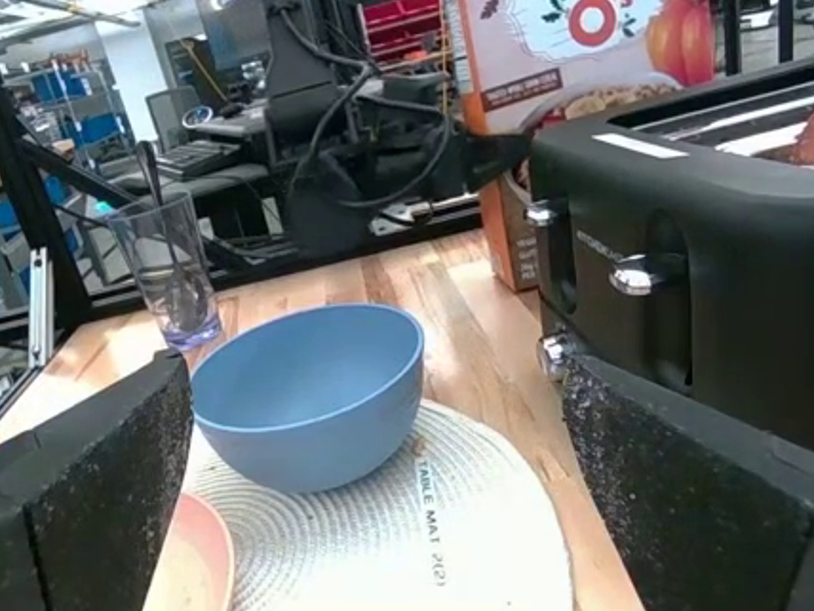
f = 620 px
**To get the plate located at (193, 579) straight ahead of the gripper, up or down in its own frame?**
down

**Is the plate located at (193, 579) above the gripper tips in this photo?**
no

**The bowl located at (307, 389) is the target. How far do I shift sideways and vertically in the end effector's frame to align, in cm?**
2.1 cm to the left and 17.3 cm down

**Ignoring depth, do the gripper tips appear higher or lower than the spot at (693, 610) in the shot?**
higher

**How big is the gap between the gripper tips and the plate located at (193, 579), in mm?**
262 mm

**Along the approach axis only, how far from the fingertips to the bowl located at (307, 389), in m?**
0.286 m

